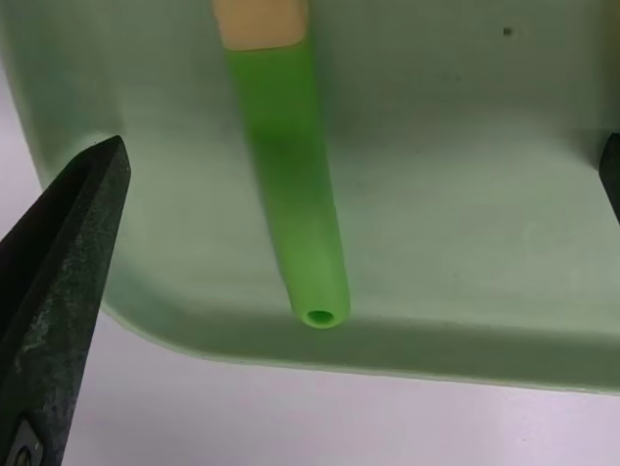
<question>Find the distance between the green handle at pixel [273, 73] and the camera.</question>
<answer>Somewhere near 10.8 cm.</answer>
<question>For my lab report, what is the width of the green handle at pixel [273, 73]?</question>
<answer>About 1.4 cm.</answer>
